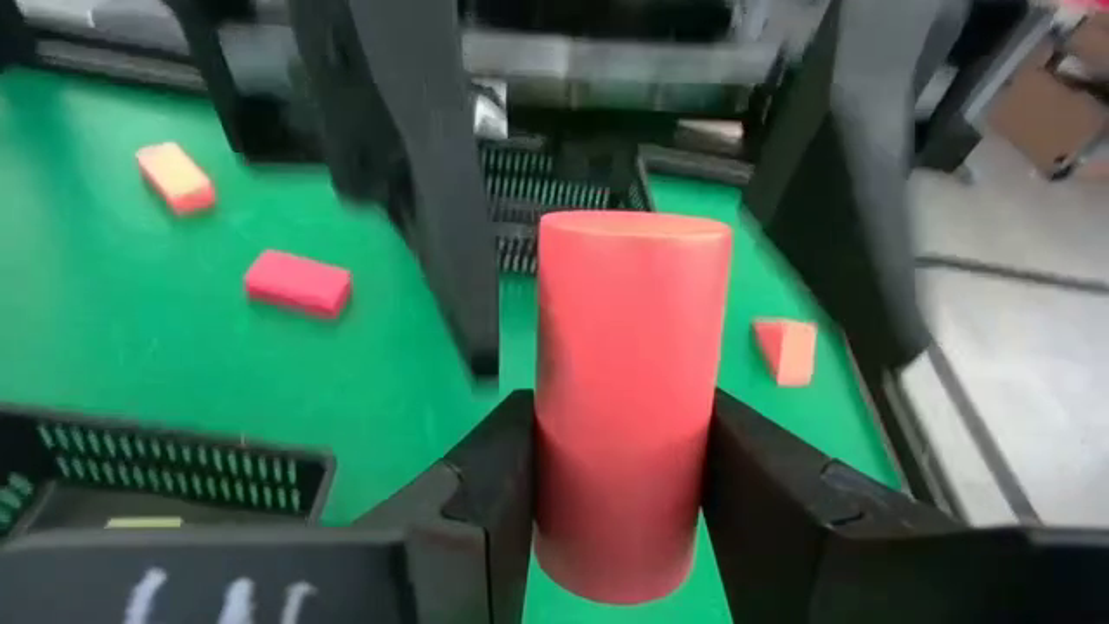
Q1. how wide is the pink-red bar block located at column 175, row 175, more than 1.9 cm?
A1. Yes.

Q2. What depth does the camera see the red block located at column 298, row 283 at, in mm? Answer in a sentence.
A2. Along the camera's viewing axis, the red block located at column 298, row 283 is 370 mm out.

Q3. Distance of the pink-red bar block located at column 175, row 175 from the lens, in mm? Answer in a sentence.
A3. In camera coordinates, the pink-red bar block located at column 175, row 175 has a depth of 413 mm.

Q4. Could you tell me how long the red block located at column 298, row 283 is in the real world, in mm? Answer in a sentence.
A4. The span of the red block located at column 298, row 283 along its longest direction is 65 mm.

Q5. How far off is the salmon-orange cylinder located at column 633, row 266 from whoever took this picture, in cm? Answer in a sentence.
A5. Relative to the camera, the salmon-orange cylinder located at column 633, row 266 sits at a depth of 7.6 cm.

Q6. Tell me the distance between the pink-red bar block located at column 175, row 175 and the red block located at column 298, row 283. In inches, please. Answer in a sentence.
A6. Measured in 3D, the distance from the pink-red bar block located at column 175, row 175 to the red block located at column 298, row 283 is 5.7 in.

